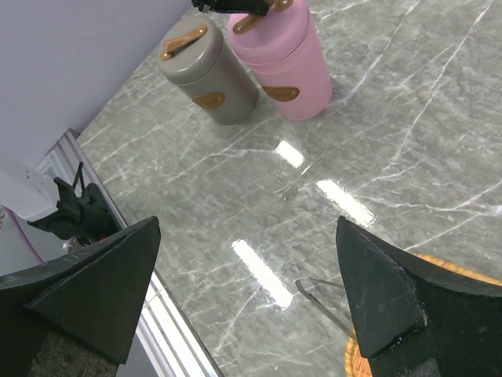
> Give the horizontal offset in the image from the fingertips to the pink container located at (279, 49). Answer in mm. Reply in plain English.
Around 31 mm right.
> Align with the lid located at (194, 54): left or right? Reply in plain English.
From what I can see, left.
> Along the gripper's pointing direction, how far is the fingertip plane from the tan leather strap located at (248, 23) (mm)? Reply in plain English.
321 mm forward.
> What's the distance to the lid located at (194, 54) from the camera position (mm)? Reply in plain English.
Close to 437 mm.
> Approach-axis distance from fingertips to the pink container, please. Answer in mm. Reply in plain English.
Approximately 293 mm.
